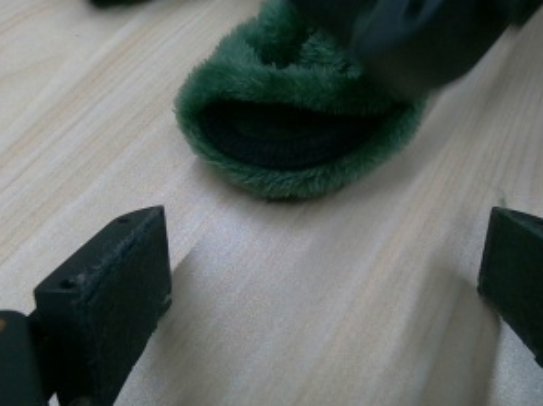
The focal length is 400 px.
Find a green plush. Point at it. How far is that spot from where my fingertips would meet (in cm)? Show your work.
Where the fingertips would meet: at (324, 231), depth ≈ 11.4 cm
Green plush: at (289, 121), depth ≈ 10.7 cm
Ahead = object depth - fingertip depth = 10.7 - 11.4 = -0.7 cm
Right of the fingertips ≈ -1.0 cm
Down from the fingertips ≈ -3.0 cm
Distance = √(ahead² + right² + down²) = √((-0.7)² + (-1.0)² + (-3.0)²) = 3.2 cm
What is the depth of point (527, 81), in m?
0.138
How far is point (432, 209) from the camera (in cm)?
11.4
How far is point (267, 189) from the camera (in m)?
0.106
